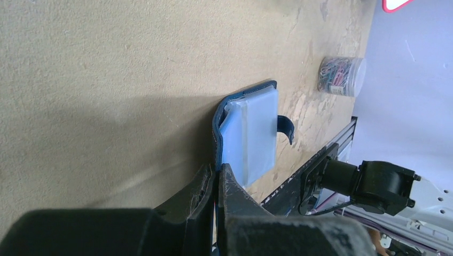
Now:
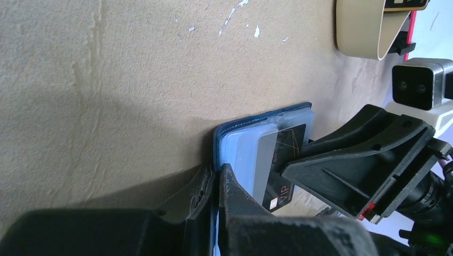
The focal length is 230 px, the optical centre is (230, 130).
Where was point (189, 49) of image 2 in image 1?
[55, 11]
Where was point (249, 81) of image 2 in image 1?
[166, 34]
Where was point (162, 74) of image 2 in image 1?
[27, 49]
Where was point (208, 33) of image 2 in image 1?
out of view
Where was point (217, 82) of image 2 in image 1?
[117, 44]
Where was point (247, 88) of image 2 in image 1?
[166, 43]
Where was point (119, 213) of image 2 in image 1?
on the gripper
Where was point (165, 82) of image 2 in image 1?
[37, 59]
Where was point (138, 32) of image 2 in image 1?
out of view
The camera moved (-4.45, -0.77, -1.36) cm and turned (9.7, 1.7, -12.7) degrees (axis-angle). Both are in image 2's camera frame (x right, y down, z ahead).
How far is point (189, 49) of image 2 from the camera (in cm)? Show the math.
In image 1: (55, 11)
Lens distortion: small
Corrected for the turn = (55, 11) rotated by (-9.7, -1.7, 12.7) degrees = (84, 22)
Parallax in x = 84 - 189 = -105 px
Pixels from centre = 84 - 230 = -146 px
Depth = (focal length · move right - pixels from centre · move ahead) / parallax = (230 · (-4.45) - (-146) · (-1.36)) / (-105) = (-1023.5 - 198.56) / (-105) = -1222.06 / (-105) = 11.6 cm
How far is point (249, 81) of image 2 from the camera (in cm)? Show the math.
In image 1: (166, 34)
Lens distortion: small
Corrected for the turn = (166, 34) rotated by (-9.7, -1.7, 12.7) degrees = (180, 65)
Parallax in x = 180 - 249 = -69 px
Pixels from centre = 180 - 230 = -50 px
Depth = (focal length · move right - pixels from centre · move ahead) / parallax = (230 · (-4.45) - (-50) · (-1.36)) / (-69) = (-1023.5 - 68) / (-69) = -1091.5 / (-69) = 15.8 cm
